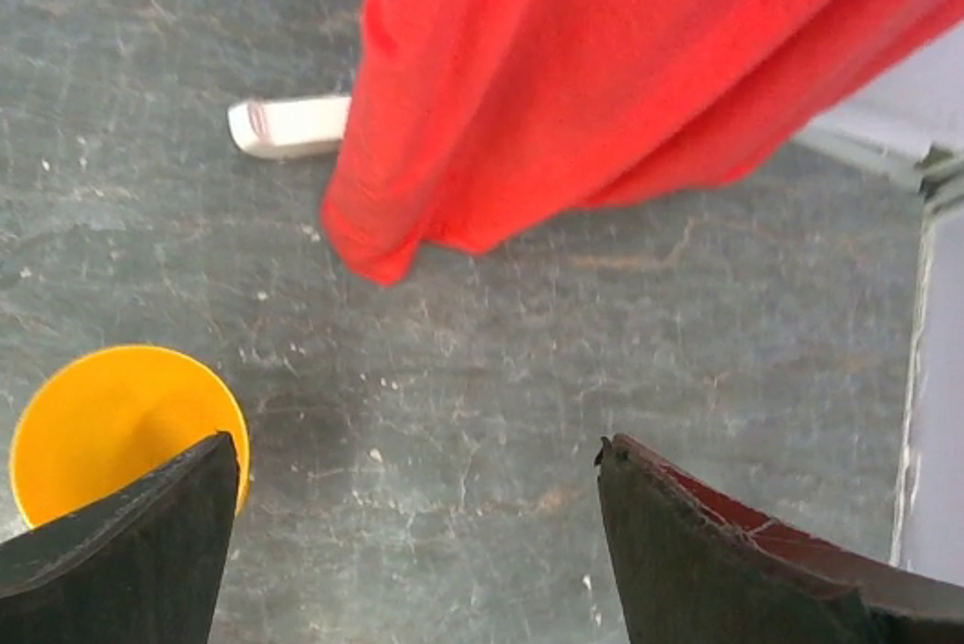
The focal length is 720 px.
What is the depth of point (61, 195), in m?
0.43
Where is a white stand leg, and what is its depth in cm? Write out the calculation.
Pixel: (305, 127)
Edge pixels: (288, 102), (292, 157)
Size in pixels = √((292 - 288)² + (157 - 102)²) = 55 px
Actual size ≈ 3.4 cm
Depth = focal length × actual size / size in pixels = 720 × 3.4 / 55 = 44.5 cm
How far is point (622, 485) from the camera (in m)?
0.14
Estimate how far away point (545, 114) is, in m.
0.33
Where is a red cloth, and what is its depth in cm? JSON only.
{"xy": [545, 74], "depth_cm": 30.5}
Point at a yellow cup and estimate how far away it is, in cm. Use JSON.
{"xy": [125, 408], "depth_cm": 32.2}
